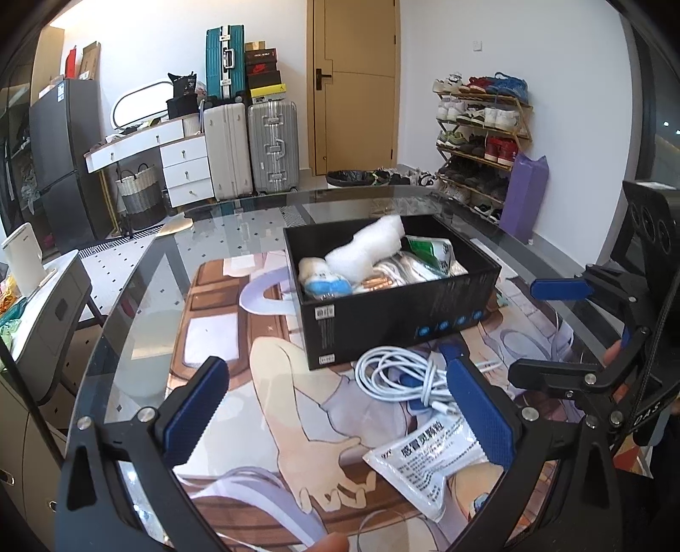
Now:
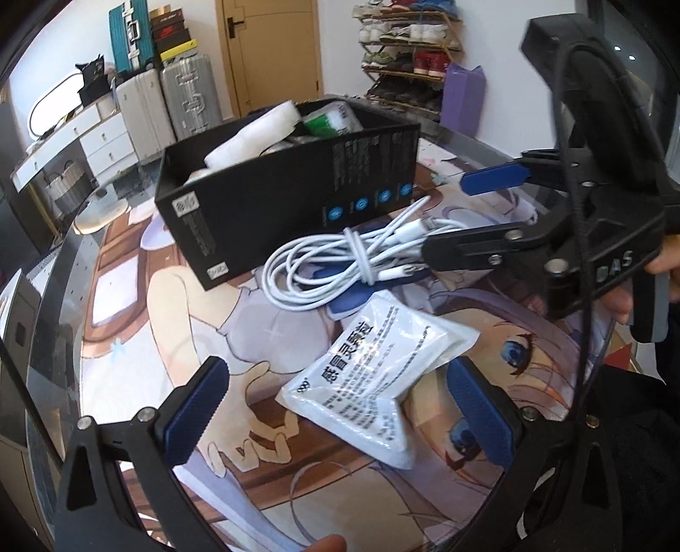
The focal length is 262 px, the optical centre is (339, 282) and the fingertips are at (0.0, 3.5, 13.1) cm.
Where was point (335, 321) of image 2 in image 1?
[412, 415]
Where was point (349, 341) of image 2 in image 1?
[426, 432]
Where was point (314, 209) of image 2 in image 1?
[410, 327]
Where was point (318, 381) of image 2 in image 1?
[397, 453]
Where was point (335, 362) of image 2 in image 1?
[413, 444]
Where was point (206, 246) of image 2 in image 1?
[327, 341]
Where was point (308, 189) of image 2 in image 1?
[412, 314]
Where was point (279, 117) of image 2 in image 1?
[393, 236]
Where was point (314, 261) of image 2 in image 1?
[403, 367]
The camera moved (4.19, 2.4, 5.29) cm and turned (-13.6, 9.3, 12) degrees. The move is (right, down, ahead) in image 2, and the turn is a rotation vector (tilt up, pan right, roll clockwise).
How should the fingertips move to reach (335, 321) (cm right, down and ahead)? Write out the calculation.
Match in image 1: (412, 415)
Lens distortion: too large to triangulate
Depth by eye ≈ 14.3 cm
Right of the camera = (x - centre x) × depth / focal length = (335 - 339) × 14.3 / 262 = -0.2 cm
Down from the camera = (y - centre y) × depth / focal length = (321 - 282) × 14.3 / 262 = 2.1 cm
Offset = (right, down, depth) - fingertips = (-0.2, 2.1, 14.3) - (0.0, 3.5, 13.1) = (-0.2, -1.4, 1.2) cm
If I closed now, would that point be between the fingertips? no
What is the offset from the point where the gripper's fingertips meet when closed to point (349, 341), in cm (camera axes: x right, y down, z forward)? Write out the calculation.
Match in image 1: (426, 432)
Lens distortion: too large to triangulate
Depth by eye ≈ 12.3 cm
Right of the camera = (x - centre x) × depth / focal length = (349 - 339) × 12.3 / 262 = 0.5 cm
Down from the camera = (y - centre y) × depth / focal length = (341 - 282) × 12.3 / 262 = 2.8 cm
Offset = (right, down, depth) - fingertips = (0.5, 2.8, 12.3) - (0.0, 3.5, 13.1) = (0.5, -0.7, -0.8) cm
If I closed now, would that point be between the fingertips? yes
